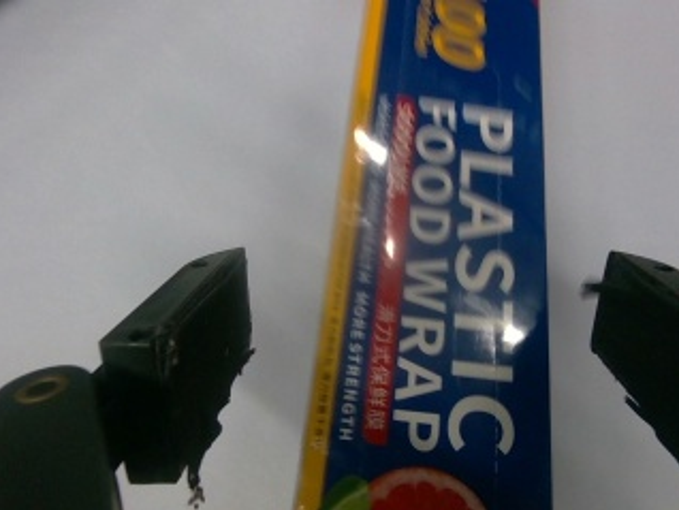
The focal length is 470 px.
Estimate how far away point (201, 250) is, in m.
0.164
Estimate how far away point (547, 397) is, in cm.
10.2
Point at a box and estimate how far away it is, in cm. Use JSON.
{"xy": [428, 438], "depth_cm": 9.7}
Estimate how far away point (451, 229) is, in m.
0.113
